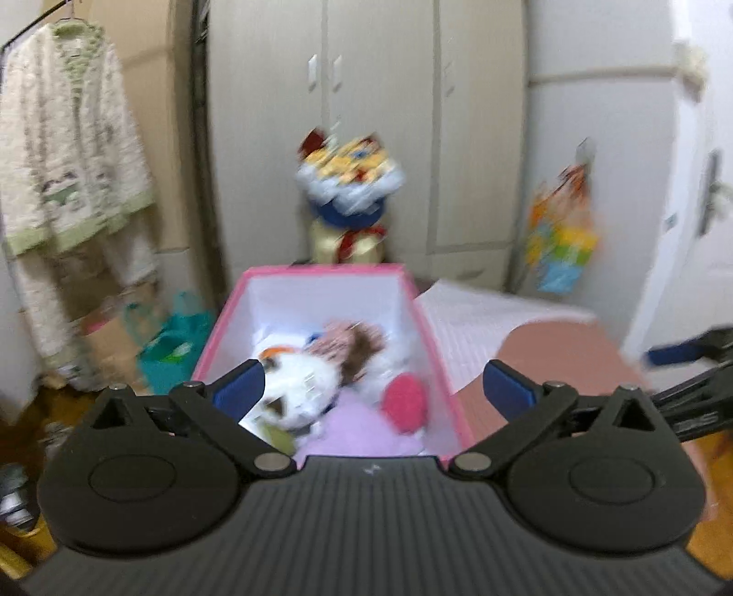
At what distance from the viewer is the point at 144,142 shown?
893mm

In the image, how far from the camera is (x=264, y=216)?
100.7 cm

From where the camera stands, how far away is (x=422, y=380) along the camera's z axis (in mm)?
315

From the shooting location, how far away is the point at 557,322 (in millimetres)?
513

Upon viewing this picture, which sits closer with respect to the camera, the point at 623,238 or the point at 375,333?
the point at 375,333

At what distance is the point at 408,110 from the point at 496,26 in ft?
1.51

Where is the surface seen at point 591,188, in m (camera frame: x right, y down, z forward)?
(0.612, -0.261, 0.775)

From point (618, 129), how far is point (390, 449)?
88.2cm

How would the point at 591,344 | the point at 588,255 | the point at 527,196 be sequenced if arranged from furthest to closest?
the point at 527,196 → the point at 588,255 → the point at 591,344

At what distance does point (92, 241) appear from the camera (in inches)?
36.53

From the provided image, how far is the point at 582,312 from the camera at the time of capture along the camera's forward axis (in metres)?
0.55

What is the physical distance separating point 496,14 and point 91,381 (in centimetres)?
189.1

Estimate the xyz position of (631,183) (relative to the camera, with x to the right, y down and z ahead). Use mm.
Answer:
(630, -239, 620)

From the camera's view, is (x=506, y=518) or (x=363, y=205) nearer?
(x=506, y=518)

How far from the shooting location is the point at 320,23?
0.77m

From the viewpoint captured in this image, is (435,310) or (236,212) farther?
(236,212)

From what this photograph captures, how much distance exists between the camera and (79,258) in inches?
37.75

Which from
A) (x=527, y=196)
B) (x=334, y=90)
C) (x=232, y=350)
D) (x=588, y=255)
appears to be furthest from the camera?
(x=527, y=196)

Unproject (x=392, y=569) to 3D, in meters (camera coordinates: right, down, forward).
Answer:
(0.003, 0.040, 0.036)

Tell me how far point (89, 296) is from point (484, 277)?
1.61 metres

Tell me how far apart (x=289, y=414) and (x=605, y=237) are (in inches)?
33.79

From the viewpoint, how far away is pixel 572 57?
726mm

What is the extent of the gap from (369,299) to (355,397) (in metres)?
0.15
